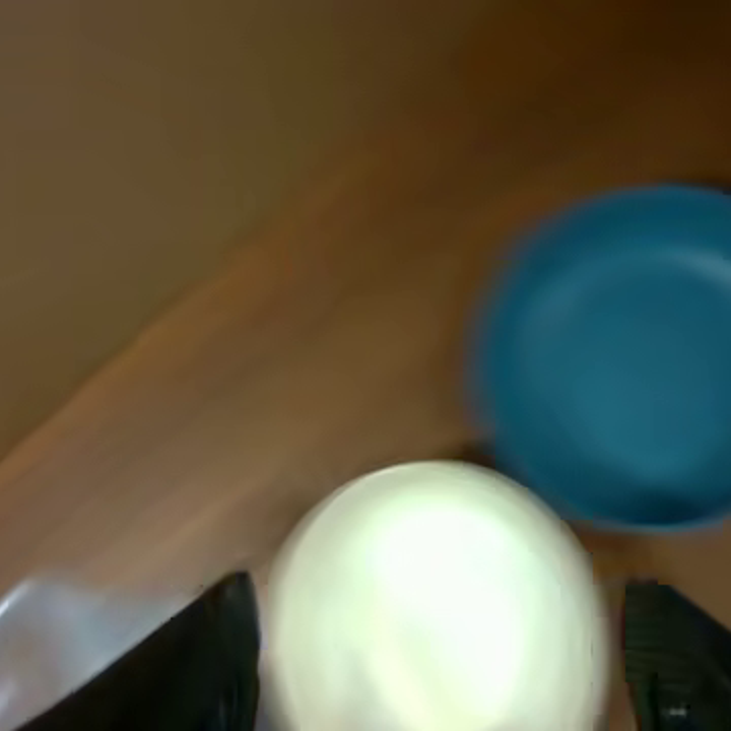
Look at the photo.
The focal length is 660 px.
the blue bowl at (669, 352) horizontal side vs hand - Right
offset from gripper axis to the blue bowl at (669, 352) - 130 mm to the right, 93 mm down
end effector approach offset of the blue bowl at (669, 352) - 305 mm
